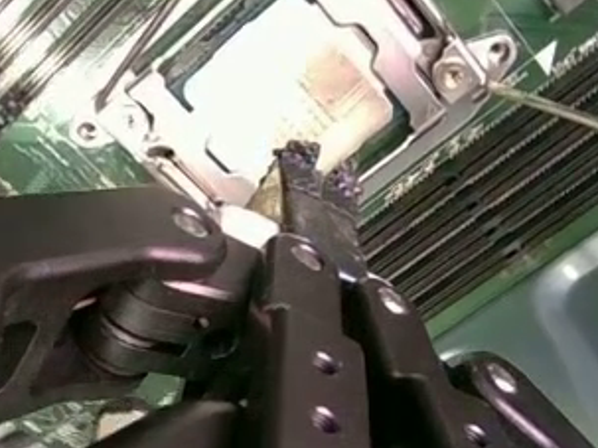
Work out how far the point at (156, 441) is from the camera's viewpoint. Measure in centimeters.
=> 7.7
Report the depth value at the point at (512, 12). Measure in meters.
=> 0.202
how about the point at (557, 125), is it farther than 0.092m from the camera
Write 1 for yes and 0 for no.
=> 1
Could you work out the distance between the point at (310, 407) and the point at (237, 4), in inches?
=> 5.3
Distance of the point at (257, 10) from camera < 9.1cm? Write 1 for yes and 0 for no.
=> 0
